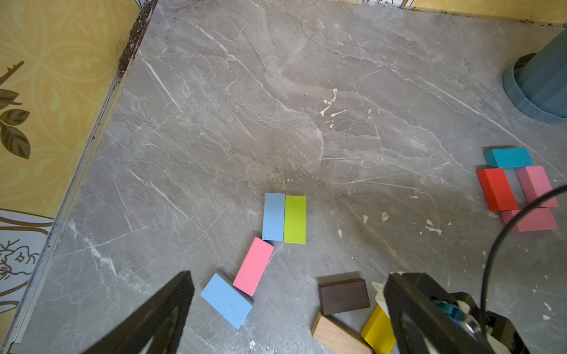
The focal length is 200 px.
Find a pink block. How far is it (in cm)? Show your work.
Position in the image: (255, 263)
Edge pixels: (243, 262), (263, 271)
Apparent span = sqrt((263 - 243)^2 + (271 - 262)^2) = 22 px
Real span: about 2.8 cm
Depth = focal length * real span / apparent span = 200 * 2.8 / 22 = 25.5 cm
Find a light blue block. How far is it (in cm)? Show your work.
Position in the image: (225, 298)
Edge pixels: (208, 283), (246, 316)
Apparent span = sqrt((246 - 208)^2 + (316 - 283)^2) = 50 px
Real span: about 6.0 cm
Depth = focal length * real span / apparent span = 200 * 6.0 / 50 = 24.0 cm
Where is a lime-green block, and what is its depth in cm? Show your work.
Position in the image: (296, 203)
Edge pixels: (284, 219), (306, 220)
Apparent span = sqrt((306 - 284)^2 + (220 - 219)^2) = 22 px
Real span: about 3.0 cm
Depth = focal length * real span / apparent span = 200 * 3.0 / 22 = 27.3 cm
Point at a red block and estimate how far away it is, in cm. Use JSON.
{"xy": [500, 199], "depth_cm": 29.4}
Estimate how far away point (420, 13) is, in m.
0.429
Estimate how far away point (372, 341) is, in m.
0.235
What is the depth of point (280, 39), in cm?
38.8
